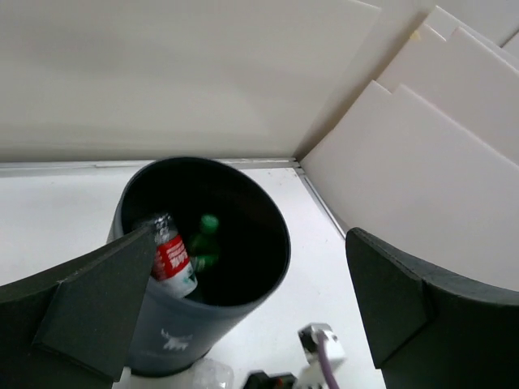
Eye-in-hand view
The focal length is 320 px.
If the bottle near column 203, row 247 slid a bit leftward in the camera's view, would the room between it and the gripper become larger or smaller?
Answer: larger
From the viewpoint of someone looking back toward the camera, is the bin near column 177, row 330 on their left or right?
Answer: right
